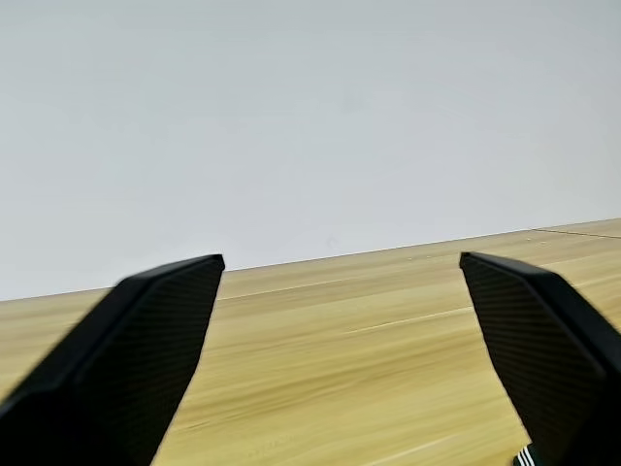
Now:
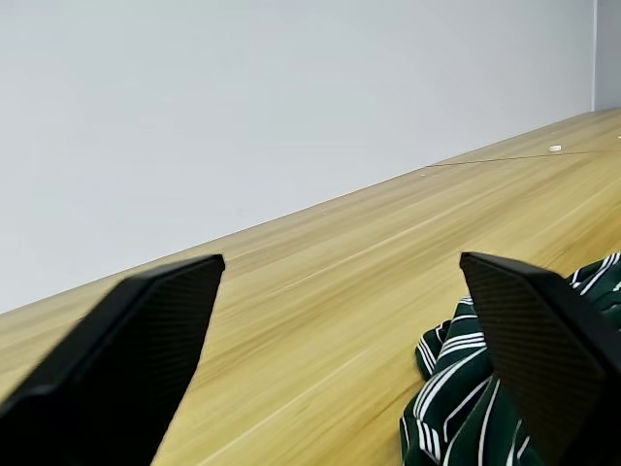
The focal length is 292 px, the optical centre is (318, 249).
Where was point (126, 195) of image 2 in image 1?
[230, 208]
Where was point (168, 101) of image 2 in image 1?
[284, 132]
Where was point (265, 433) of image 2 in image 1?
out of view
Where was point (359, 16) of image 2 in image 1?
[483, 70]
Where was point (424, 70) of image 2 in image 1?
[547, 128]
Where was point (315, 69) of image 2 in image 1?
[427, 116]
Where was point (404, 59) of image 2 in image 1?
[525, 115]
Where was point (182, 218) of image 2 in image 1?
[271, 237]
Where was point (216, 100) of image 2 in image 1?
[326, 136]
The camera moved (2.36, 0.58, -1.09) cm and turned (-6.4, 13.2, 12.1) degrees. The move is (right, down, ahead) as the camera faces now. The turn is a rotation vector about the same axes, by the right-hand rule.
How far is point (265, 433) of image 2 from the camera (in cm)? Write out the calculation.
In image 1: out of view, so can't triangulate
Depth by eye ≈ 21.5 cm
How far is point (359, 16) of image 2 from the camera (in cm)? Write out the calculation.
In image 1: (483, 70)
Lens distortion: small
Without the rotation = (483, 70) rotated by (6.4, -13.2, -12.1) degrees = (370, 15)
Disparity in x = 370 - 359 = 11 px
Pixels from centre = 370 - 318 = 52 px
Depth = (focal length * move right - pixels from centre * move ahead) / disparity = (292 * 2.36 - 52 * (-1.09)) / 11 = (689.12 - (-56.68)) / 11 = 745.8 / 11 = 67.8 cm
